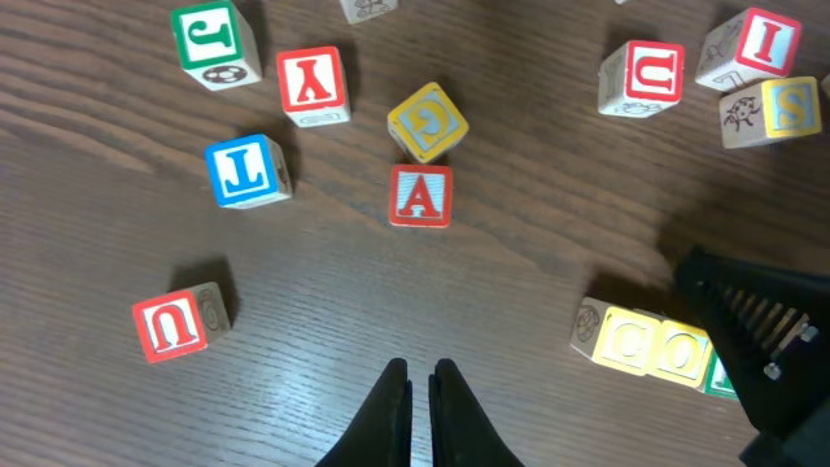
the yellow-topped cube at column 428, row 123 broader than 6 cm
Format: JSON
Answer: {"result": false}
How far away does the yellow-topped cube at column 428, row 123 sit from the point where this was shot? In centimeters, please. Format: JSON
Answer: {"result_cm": 20.7}
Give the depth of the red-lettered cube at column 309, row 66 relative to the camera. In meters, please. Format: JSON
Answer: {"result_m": 0.204}
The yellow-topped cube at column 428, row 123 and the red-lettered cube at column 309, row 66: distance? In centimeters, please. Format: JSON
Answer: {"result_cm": 6.4}
